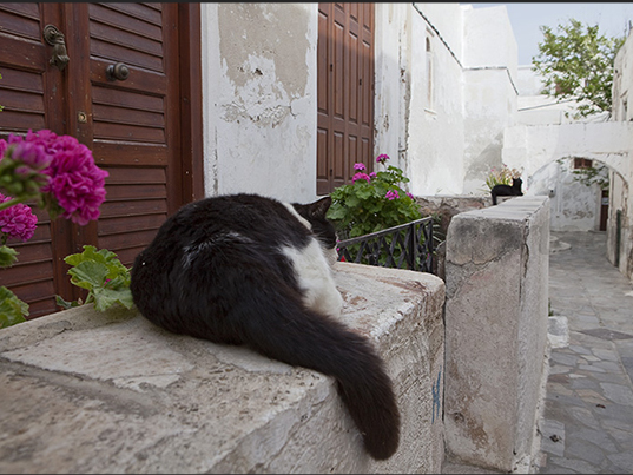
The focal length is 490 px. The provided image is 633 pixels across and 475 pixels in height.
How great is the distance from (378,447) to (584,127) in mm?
14399

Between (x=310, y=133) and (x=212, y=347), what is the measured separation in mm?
4092

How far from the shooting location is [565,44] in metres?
15.8

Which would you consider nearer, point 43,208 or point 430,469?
point 43,208

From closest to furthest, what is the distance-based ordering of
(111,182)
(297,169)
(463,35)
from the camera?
(111,182), (297,169), (463,35)

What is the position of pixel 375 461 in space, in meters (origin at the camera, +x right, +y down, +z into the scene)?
(0.15, 0.58, 1.29)

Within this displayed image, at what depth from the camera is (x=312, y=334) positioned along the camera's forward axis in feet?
3.68

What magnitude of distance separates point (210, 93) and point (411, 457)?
2953 mm

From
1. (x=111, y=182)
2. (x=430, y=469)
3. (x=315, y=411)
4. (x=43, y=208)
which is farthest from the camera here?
(x=111, y=182)

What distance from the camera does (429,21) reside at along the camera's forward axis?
988 centimetres

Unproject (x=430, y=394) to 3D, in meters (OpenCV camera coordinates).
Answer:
(0.42, 0.58, 1.83)

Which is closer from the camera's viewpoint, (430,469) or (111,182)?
(430,469)

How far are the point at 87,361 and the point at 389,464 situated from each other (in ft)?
2.75

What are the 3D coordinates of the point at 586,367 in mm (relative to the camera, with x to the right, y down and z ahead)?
(2674, 1285, 4892)

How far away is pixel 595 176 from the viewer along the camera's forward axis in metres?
17.3

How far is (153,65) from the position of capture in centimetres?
337

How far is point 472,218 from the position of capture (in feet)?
7.39

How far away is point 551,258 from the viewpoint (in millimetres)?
13118

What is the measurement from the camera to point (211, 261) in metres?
1.21

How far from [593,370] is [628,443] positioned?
4.95ft

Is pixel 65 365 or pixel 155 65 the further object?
pixel 155 65

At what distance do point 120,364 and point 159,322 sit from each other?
0.21 m

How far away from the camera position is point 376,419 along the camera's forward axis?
3.66 ft
